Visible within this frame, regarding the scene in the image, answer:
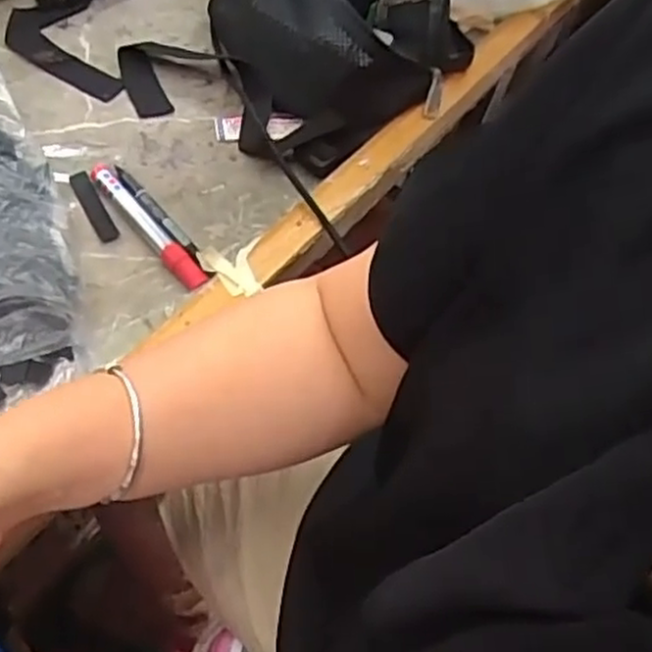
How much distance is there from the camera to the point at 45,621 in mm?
974

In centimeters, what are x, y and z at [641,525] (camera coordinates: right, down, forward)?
(8.7, 5.5, 22.7)

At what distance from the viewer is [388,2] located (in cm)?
70.9

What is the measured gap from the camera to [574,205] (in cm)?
25.0

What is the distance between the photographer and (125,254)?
527 millimetres

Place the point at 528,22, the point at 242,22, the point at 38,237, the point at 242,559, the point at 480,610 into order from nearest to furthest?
the point at 480,610 < the point at 38,237 < the point at 242,559 < the point at 242,22 < the point at 528,22

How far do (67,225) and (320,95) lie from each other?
0.246m

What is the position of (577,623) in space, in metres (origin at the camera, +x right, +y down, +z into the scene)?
(0.072, 0.086, 0.237)

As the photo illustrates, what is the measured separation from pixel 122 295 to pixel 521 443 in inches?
12.85

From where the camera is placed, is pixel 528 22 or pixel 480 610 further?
pixel 528 22

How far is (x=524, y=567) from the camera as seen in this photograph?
9.92 inches

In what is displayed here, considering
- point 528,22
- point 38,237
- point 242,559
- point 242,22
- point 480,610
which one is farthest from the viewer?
point 528,22

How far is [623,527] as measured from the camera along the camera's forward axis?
0.757 ft

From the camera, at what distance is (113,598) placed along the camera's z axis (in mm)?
1014

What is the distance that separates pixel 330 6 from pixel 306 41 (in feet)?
0.118

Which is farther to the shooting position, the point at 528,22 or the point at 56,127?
the point at 528,22

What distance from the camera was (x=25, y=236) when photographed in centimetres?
48.6

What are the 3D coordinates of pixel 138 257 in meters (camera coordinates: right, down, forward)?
(-0.137, -0.050, 0.527)

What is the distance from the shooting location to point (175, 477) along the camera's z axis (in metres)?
0.362

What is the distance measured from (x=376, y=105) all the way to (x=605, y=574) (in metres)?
0.478

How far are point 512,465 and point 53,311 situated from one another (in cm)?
31.0

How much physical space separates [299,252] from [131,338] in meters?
0.133

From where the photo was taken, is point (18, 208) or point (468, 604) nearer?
point (468, 604)
